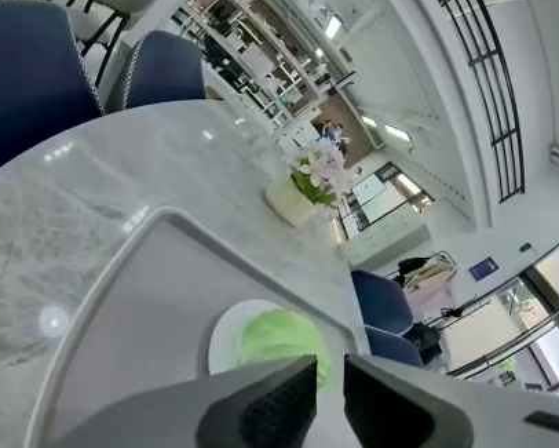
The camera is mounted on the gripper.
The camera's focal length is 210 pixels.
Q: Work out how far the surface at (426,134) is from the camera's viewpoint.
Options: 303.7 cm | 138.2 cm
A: 303.7 cm
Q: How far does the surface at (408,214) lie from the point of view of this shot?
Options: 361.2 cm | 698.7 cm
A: 361.2 cm
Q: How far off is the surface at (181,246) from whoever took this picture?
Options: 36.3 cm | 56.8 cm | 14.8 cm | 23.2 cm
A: 23.2 cm
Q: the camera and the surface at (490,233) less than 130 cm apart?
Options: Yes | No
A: No
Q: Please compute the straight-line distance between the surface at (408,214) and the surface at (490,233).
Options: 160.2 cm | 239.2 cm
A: 160.2 cm
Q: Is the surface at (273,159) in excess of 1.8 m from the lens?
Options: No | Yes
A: No
